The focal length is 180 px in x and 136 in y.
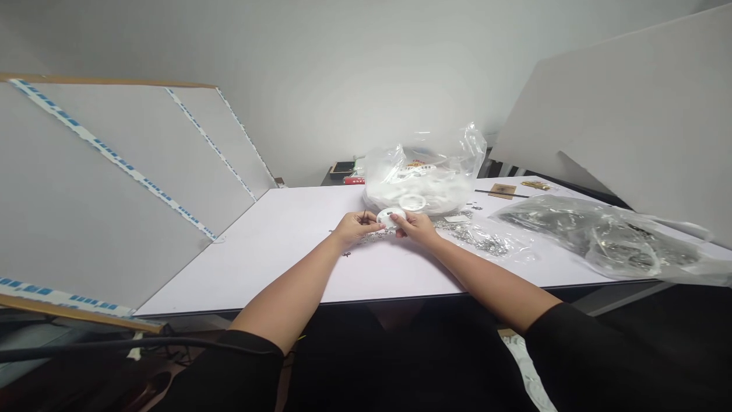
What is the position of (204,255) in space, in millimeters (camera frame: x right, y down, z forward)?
(-402, 163, 478)

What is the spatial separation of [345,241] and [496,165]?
169.9 cm

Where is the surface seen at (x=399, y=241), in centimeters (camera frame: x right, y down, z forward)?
(8.5, 11.8, 45.9)

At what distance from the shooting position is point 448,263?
33.8cm

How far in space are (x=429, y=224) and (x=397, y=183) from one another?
176 mm

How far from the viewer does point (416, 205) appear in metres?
0.469

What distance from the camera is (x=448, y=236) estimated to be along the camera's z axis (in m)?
0.460

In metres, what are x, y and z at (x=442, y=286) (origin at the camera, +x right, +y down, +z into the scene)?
(0.146, 0.205, 0.345)

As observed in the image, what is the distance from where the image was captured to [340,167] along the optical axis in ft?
4.626

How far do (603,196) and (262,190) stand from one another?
1.329 meters

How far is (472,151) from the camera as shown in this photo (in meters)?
0.369

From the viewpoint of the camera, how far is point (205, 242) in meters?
0.506

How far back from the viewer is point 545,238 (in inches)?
16.90

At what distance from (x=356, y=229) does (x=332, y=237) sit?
0.054 metres

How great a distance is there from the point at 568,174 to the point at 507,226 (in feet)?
1.998

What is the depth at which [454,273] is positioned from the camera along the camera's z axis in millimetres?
333

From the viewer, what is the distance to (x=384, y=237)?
1.567ft
